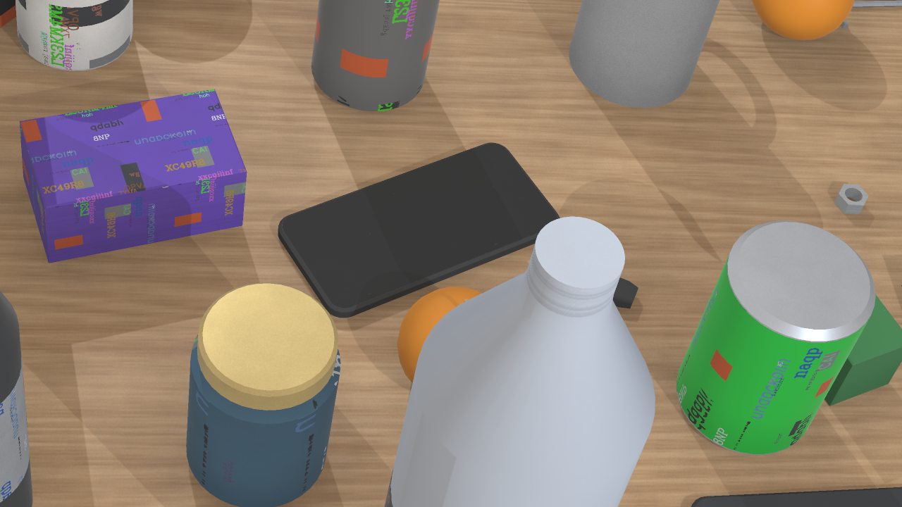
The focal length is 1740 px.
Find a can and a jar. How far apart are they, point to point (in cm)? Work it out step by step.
Can: pixel (774, 336), depth ≈ 83.1 cm
Jar: pixel (261, 395), depth ≈ 77.0 cm
Offset across the image ≈ 23.8 cm
Depth offset = 83.1 - 77.0 = 6.1 cm
Distance = √(offset across the image² + depth offset²) = √(23.8² + 6.1²) = 24.6 cm
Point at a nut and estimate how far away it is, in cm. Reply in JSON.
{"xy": [854, 194], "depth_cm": 103.3}
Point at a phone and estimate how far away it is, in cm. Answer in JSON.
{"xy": [415, 229], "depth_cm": 96.2}
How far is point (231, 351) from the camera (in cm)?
78.1
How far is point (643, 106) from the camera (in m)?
1.056
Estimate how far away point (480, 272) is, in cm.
96.0
